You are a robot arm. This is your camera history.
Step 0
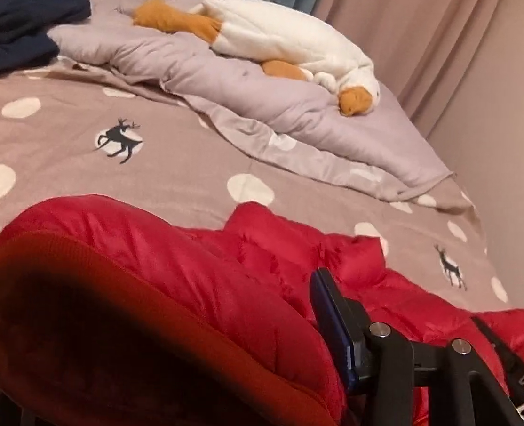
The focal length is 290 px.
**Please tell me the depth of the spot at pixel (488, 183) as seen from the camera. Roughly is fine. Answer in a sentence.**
The spot at pixel (488, 183) sits about 0.99 meters away.

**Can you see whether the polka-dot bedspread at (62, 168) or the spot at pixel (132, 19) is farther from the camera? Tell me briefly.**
Farther: the spot at pixel (132, 19)

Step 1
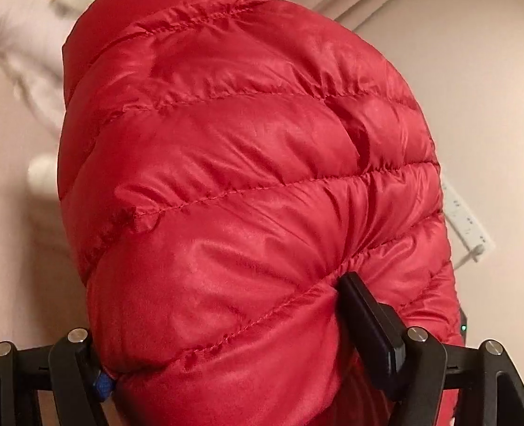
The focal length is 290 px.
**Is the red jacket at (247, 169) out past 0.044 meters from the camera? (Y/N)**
Y

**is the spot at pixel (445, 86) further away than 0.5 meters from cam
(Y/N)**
Y

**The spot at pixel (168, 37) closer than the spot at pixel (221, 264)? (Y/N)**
N

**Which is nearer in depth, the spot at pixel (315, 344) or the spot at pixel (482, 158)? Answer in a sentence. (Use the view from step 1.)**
The spot at pixel (315, 344) is closer to the camera.

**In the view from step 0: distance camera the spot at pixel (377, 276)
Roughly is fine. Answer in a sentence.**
The camera is 0.31 meters from the spot at pixel (377, 276).

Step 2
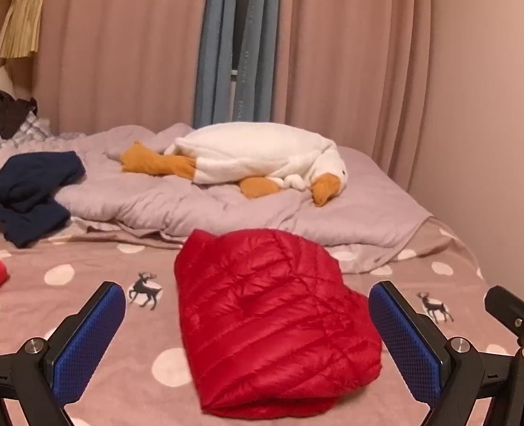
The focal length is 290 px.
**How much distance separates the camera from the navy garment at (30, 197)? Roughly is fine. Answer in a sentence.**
The depth is 0.61 meters.

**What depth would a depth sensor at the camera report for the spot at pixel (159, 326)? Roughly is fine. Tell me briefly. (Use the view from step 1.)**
Depth: 0.06 meters.

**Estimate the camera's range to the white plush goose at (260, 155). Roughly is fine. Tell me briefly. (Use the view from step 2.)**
About 0.86 meters.

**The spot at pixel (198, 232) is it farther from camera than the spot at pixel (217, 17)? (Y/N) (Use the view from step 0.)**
N

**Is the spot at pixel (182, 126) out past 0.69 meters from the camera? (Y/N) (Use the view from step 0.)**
N

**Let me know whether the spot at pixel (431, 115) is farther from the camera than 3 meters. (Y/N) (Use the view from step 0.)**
N

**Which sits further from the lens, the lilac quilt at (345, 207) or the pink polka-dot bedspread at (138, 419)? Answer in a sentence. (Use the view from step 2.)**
The lilac quilt sits farther back.

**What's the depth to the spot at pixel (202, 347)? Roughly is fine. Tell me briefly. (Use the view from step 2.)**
0.34 meters or so.

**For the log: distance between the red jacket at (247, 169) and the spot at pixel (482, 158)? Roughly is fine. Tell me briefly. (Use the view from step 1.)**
Just about 1.16 meters.

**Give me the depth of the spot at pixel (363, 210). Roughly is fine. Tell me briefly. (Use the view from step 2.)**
Looks like 0.86 meters.

